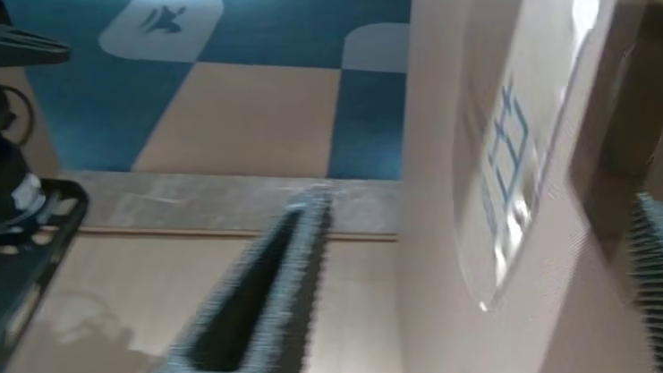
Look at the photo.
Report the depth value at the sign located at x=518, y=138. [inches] 14.0 in
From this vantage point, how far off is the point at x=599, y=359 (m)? 0.227 m
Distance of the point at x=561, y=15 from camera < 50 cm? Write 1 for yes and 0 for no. 1
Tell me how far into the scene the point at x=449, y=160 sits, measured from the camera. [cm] 61.6 cm
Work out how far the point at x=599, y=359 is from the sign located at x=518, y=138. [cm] 16.5 cm
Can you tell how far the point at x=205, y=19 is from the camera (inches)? 102.5 in
